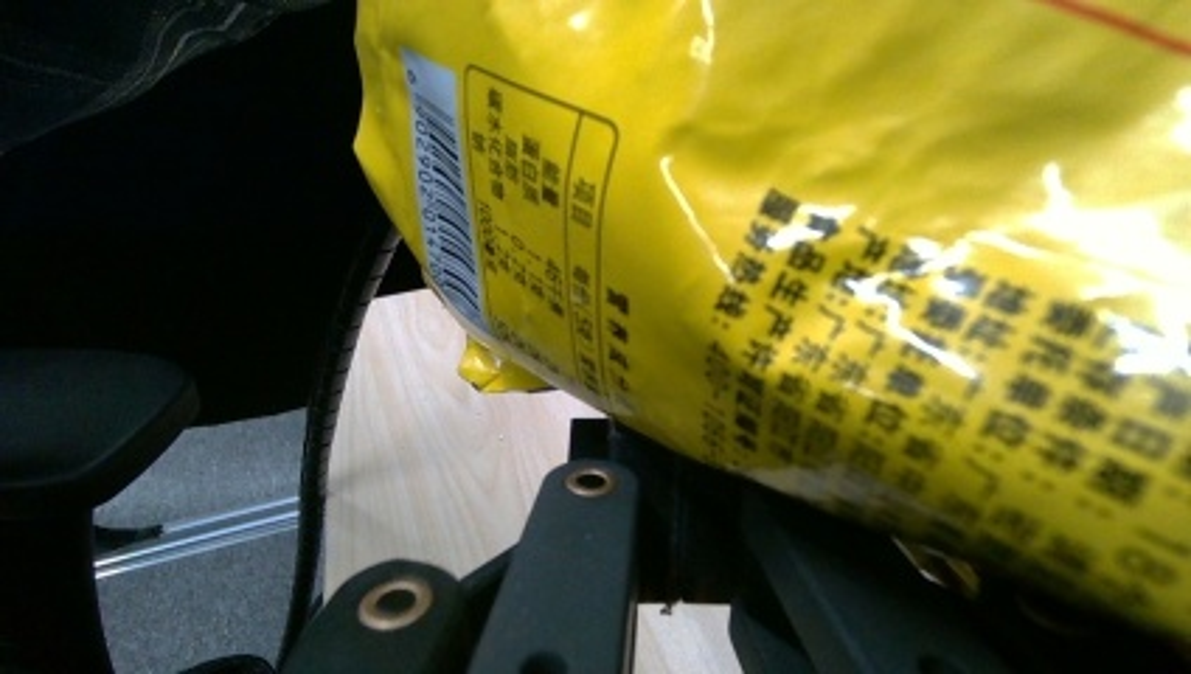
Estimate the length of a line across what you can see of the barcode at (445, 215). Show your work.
Actual size: about 3.7 cm
Edges: (426, 60), (458, 311)
Apparent size = sqrt((458 - 426)^2 + (311 - 60)^2) = 253 px
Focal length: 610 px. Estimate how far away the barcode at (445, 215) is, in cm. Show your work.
Distance from the camera = focal length * actual size / apparent size = 610 * 3.7 / 253 = 8.9 cm
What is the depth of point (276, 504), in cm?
113.0
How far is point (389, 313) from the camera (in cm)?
41.0
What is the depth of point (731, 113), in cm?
6.3
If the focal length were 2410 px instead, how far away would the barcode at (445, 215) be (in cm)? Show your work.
Distance from the camera = focal length * actual size / apparent size = 2410 * 3.7 / 253 = 35.2 cm
